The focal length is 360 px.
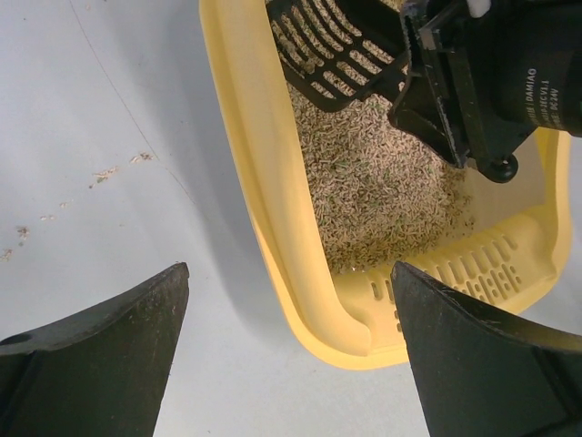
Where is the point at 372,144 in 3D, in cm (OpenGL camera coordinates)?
(8.0, 7.7, -34.4)

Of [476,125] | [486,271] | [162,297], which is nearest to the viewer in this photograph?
[162,297]

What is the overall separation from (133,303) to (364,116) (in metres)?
0.30

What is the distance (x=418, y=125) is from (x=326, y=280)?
0.12 m

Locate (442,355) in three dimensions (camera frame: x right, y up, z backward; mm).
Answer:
(42, -37, -97)

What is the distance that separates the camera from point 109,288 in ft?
1.04

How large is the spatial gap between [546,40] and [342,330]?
198 mm

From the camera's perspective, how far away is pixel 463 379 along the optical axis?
0.09 m

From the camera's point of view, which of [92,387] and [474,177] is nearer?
[92,387]

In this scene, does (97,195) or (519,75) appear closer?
(519,75)

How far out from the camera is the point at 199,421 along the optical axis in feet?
1.06

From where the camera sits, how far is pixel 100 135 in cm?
32.3

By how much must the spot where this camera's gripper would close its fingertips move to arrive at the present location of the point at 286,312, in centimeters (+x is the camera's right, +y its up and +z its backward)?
(-0.1, -4.9, -11.4)

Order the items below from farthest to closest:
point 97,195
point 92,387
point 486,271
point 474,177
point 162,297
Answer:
point 474,177 → point 97,195 → point 486,271 → point 162,297 → point 92,387

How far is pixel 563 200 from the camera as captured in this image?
29.4 centimetres

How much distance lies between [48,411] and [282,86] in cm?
19.2

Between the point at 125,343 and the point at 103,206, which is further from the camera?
the point at 103,206

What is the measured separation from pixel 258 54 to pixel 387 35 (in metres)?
0.13

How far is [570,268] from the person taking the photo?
0.42 metres

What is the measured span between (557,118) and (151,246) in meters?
0.31

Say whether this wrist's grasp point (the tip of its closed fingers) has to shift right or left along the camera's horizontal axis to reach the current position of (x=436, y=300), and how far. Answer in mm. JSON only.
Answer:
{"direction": "right", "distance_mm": 44}

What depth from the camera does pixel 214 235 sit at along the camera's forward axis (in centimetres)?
33.8

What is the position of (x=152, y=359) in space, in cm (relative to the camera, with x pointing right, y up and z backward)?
(-4.3, -4.2, -11.0)

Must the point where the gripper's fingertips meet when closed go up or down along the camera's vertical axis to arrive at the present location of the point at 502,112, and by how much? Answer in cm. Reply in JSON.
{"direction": "up", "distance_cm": 7.0}

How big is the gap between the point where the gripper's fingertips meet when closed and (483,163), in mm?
123

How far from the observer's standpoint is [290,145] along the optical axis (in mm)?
217

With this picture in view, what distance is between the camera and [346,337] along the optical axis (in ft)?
0.83
